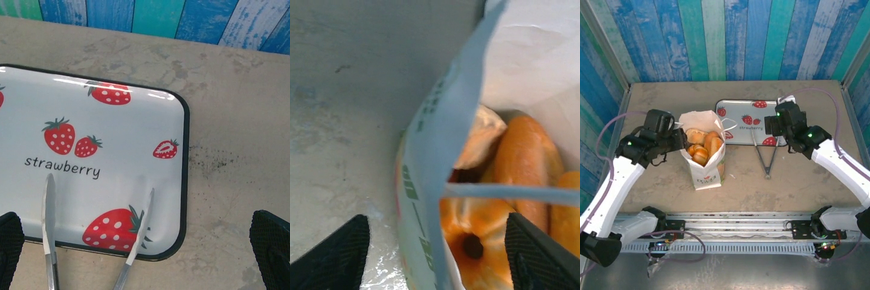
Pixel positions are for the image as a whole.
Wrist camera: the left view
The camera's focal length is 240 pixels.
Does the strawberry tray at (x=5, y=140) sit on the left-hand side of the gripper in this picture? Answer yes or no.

yes

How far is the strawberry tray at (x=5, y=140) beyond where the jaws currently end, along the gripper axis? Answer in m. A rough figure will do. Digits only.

0.24

